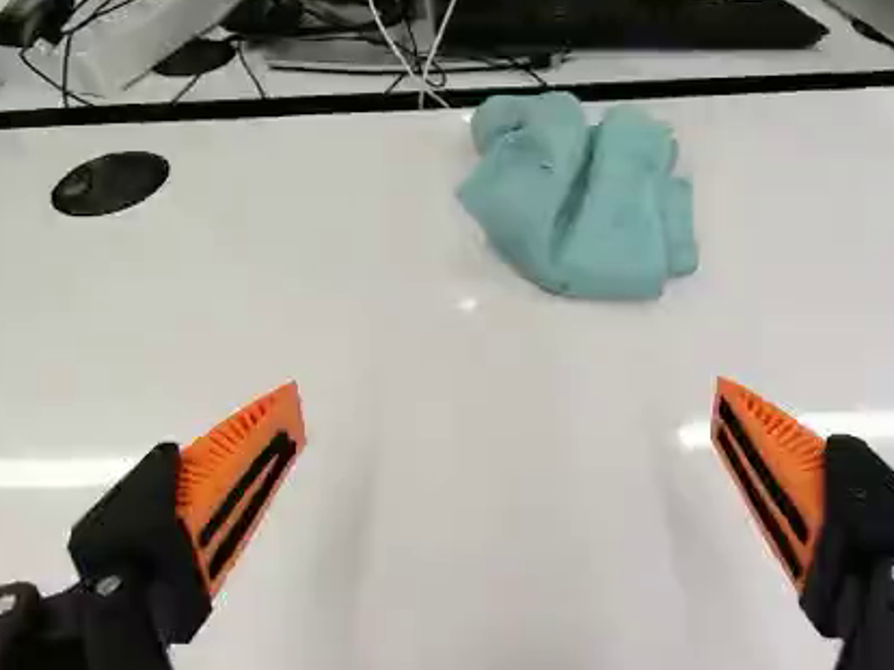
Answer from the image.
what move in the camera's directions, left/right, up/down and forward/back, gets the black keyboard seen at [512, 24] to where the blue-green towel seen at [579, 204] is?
Right by 47 mm, then down by 229 mm, then back by 190 mm

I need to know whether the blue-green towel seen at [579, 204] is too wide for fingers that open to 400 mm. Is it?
No

